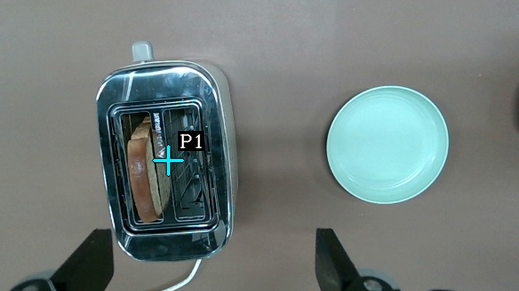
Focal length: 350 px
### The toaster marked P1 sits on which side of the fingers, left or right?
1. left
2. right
1

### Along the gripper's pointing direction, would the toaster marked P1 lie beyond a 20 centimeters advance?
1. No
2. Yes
2

